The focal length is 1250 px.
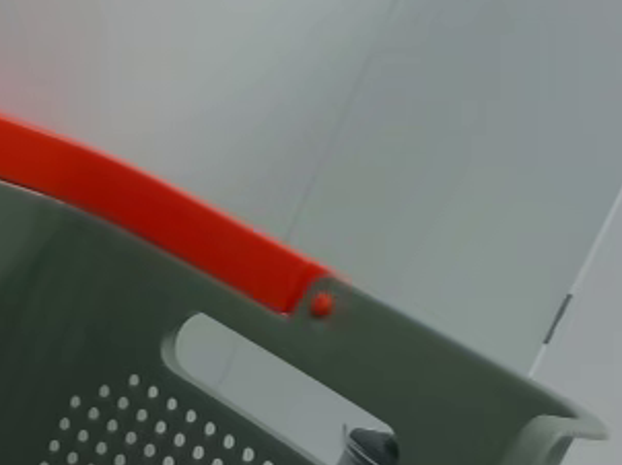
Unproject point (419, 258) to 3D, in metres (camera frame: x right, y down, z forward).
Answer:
(0.067, 0.016, 0.783)

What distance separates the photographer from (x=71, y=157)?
1.631 feet

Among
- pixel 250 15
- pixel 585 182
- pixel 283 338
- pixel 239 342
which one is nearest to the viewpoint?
pixel 283 338

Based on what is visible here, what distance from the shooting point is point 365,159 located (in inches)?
27.39

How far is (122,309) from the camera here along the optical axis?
49.4 centimetres

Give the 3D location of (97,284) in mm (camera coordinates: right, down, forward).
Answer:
(-85, 21, 497)

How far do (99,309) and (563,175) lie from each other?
47.1 cm

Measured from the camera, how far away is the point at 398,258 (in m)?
0.766

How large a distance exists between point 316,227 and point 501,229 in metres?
0.207

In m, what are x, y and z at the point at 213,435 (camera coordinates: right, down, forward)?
(-0.037, 0.077, 0.470)

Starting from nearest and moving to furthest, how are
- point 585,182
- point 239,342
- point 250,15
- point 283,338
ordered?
point 283,338 → point 250,15 → point 239,342 → point 585,182

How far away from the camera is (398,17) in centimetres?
66.4

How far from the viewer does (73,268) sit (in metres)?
0.498

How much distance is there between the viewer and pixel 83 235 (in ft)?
1.640

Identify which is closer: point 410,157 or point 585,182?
point 410,157

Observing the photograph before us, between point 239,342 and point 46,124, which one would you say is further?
point 239,342

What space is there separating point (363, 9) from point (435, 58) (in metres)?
0.079

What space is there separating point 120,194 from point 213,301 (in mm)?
61

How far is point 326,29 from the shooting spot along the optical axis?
24.60 inches

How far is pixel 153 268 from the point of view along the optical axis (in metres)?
0.492

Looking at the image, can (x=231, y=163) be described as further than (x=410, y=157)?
No

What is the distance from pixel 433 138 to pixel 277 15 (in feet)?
0.574

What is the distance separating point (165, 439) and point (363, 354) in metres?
0.090
